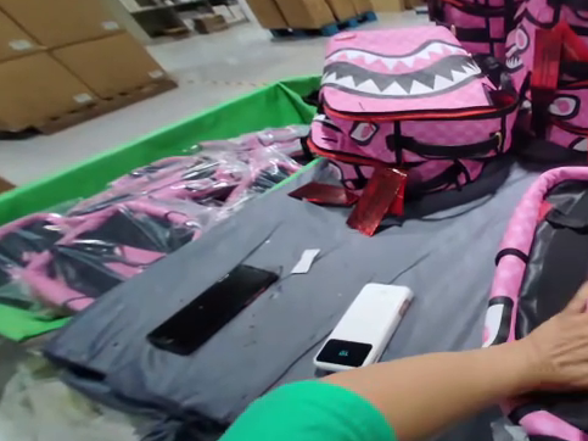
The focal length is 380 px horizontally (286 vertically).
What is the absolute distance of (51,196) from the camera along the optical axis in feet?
6.544

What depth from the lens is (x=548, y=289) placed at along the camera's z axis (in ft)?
1.307

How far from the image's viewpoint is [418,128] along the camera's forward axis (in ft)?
1.991

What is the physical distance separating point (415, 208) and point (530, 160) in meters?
0.290

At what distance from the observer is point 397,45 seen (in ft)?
2.591

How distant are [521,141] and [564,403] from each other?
0.697 m

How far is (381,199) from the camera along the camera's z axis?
68.0cm

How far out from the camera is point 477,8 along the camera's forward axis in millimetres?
835

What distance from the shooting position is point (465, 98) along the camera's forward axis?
0.688 meters

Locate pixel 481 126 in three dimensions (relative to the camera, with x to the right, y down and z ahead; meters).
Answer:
(0.275, -0.209, 0.580)

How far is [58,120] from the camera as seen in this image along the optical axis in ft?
16.241

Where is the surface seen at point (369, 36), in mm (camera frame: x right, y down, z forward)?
(137, -520, 838)

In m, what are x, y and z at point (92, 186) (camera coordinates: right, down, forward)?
(-0.661, -0.181, 2.041)

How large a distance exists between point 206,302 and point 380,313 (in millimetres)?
296

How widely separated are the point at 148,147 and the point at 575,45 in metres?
1.969

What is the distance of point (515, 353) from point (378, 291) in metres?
0.246

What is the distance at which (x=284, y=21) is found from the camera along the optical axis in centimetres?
582.1
